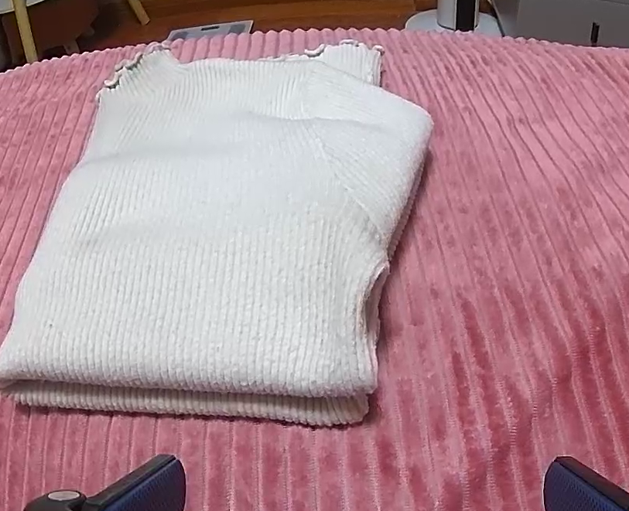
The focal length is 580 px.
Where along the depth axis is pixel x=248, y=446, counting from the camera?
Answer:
10 inches
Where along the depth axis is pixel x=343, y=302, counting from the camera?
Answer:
9 inches
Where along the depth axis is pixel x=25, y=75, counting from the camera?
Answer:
21 inches
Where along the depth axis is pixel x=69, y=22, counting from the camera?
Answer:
63 inches
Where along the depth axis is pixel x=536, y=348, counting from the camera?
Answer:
10 inches
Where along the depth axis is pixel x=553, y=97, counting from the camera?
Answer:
16 inches
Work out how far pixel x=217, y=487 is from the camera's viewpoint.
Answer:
10 inches
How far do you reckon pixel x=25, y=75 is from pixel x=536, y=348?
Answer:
21 inches
